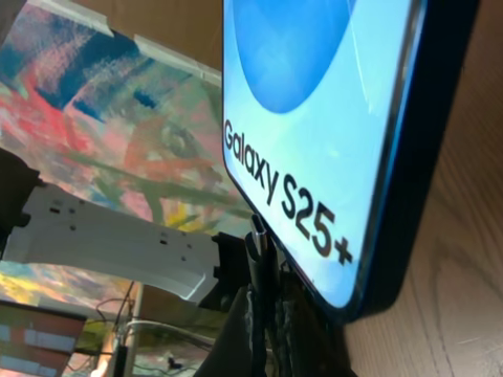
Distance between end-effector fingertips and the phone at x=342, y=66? Approx. 70 millimetres
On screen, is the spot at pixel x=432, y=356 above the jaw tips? No
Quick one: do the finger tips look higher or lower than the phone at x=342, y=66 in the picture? Lower
